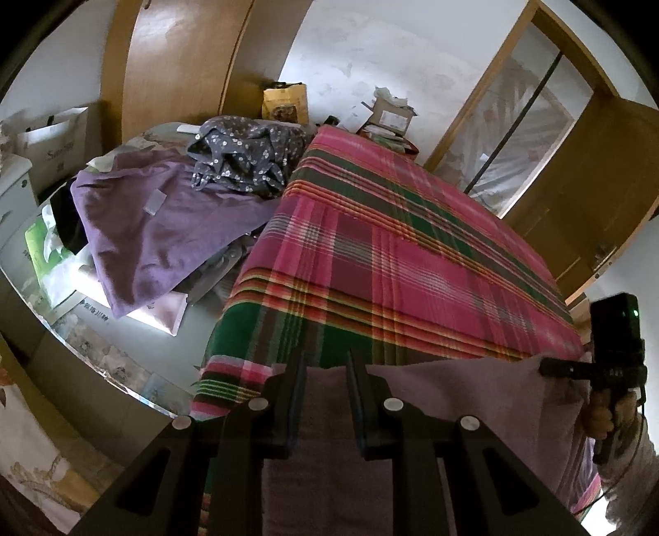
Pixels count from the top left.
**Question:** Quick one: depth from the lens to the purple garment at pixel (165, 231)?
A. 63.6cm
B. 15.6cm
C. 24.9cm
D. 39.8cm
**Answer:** C. 24.9cm

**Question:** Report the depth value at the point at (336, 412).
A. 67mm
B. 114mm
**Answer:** B. 114mm

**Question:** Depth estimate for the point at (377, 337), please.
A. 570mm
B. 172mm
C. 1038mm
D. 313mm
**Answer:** B. 172mm

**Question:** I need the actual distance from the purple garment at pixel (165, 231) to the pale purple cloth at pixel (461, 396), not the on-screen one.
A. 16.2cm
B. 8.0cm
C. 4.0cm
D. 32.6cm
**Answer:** D. 32.6cm

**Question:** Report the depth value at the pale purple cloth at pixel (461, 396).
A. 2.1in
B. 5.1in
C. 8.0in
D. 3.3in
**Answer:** B. 5.1in

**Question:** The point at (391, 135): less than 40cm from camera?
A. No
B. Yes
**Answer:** A. No

